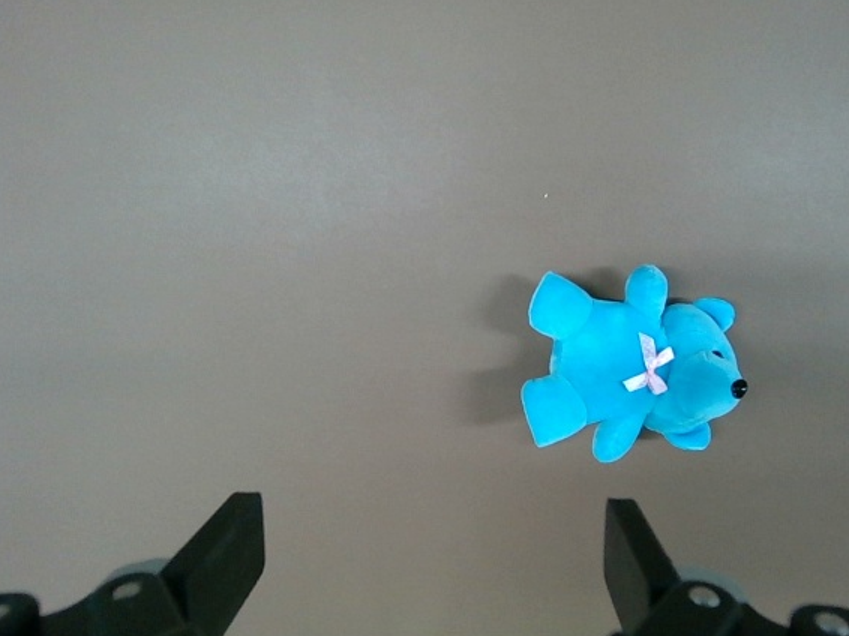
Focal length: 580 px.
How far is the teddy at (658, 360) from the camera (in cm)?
49.3
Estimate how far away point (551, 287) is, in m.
0.502
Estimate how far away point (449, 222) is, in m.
0.533
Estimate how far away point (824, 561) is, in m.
0.571
